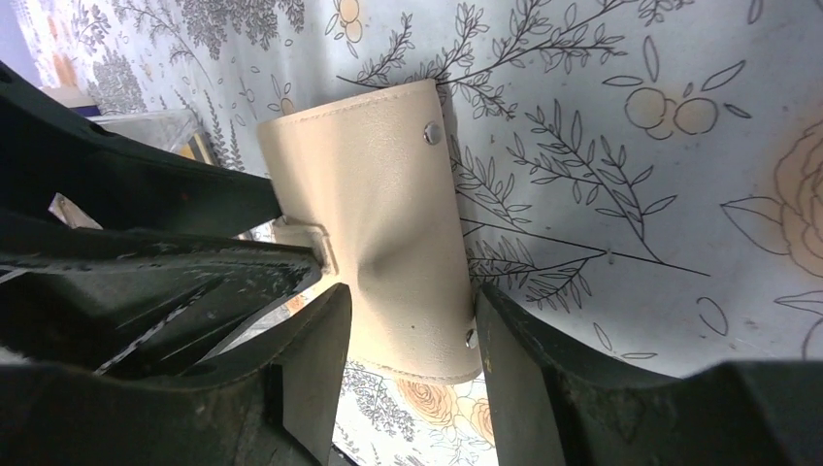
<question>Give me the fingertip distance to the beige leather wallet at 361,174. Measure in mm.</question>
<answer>44 mm</answer>
